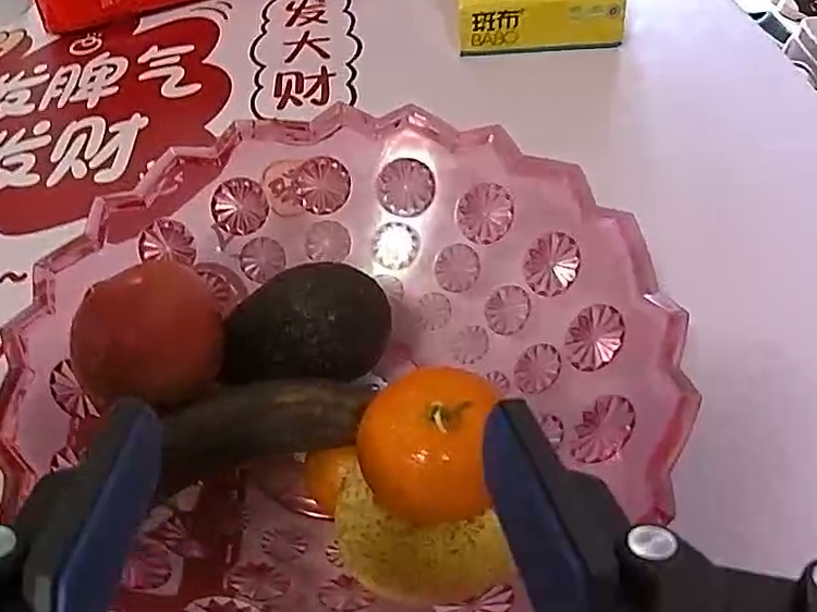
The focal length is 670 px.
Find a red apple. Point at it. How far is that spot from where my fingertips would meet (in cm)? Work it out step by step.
Where the fingertips would meet: at (324, 420), depth ≈ 12.9 cm
Red apple: at (149, 332), depth ≈ 23.9 cm
Ahead = object depth − fingertip depth = 23.9 − 12.9 = 11.0 cm
Right of the fingertips ≈ -6.4 cm
Down from the fingertips ≈ -0.1 cm
Straight-line distance = √(ahead² + right² + down²) = √(11.0² + (-6.4)² + (-0.1)²) = 12.7 cm
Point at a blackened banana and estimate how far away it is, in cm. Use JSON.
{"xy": [275, 423], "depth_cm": 22.9}
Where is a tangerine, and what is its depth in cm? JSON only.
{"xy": [426, 440], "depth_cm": 16.3}
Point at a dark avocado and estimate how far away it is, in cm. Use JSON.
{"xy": [306, 320], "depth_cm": 27.3}
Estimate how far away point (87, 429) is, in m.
0.258
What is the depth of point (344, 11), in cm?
54.6
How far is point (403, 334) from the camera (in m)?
0.315
